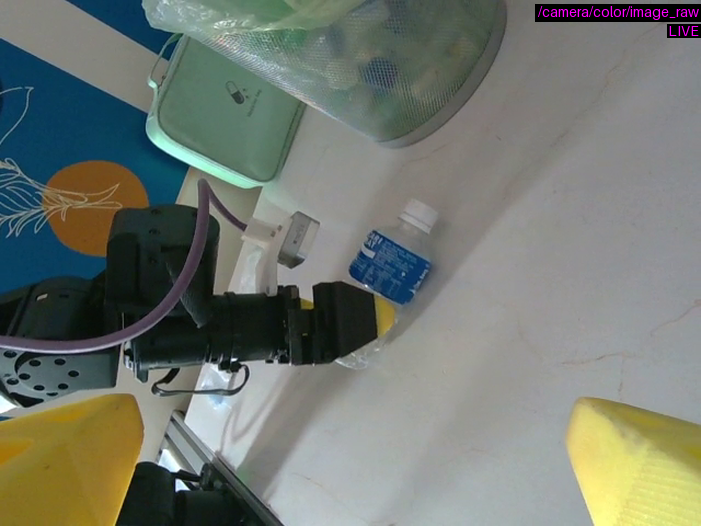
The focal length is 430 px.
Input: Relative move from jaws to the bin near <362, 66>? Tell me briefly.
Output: I'd say 0.8cm to the right, 5.7cm up and 36.7cm forward.
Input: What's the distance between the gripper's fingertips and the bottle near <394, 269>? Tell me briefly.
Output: roughly 28.5cm
